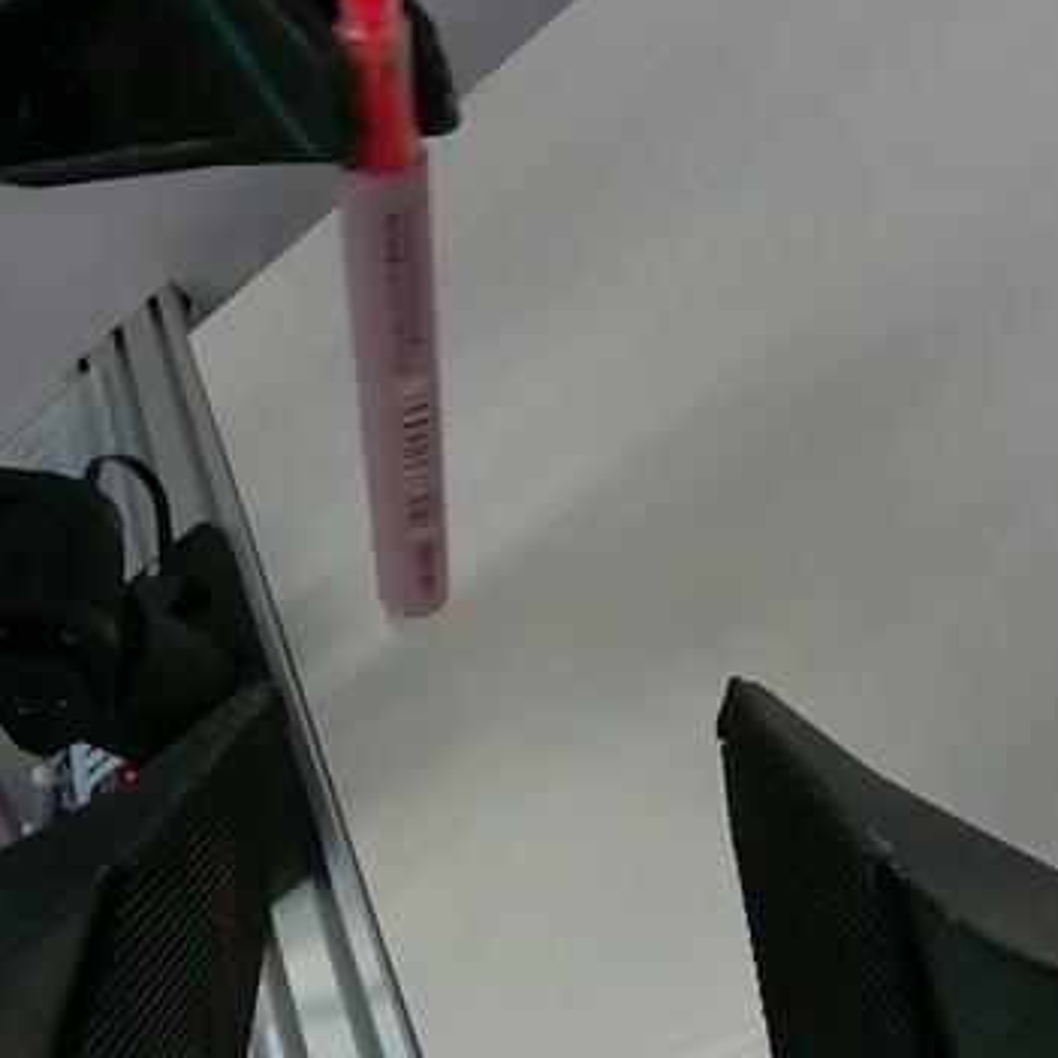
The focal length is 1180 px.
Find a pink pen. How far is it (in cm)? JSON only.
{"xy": [387, 188], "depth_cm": 13.5}
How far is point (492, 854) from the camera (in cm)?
41.5
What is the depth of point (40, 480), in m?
0.43
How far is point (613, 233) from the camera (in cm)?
52.5
